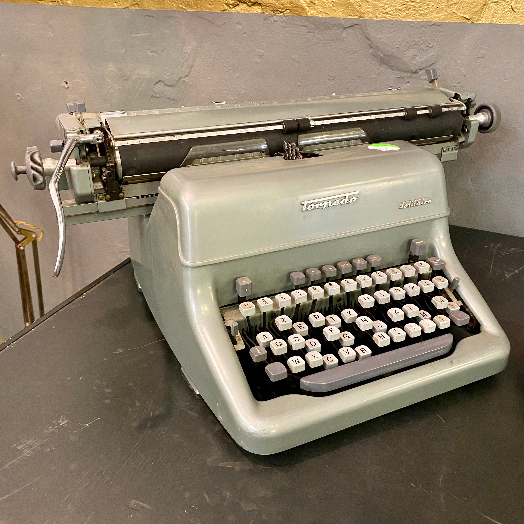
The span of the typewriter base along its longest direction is 358 mm.
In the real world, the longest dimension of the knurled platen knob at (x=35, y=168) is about 47 mm.
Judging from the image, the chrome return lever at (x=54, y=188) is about 151 mm long.
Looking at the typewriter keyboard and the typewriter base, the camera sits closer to the typewriter base.
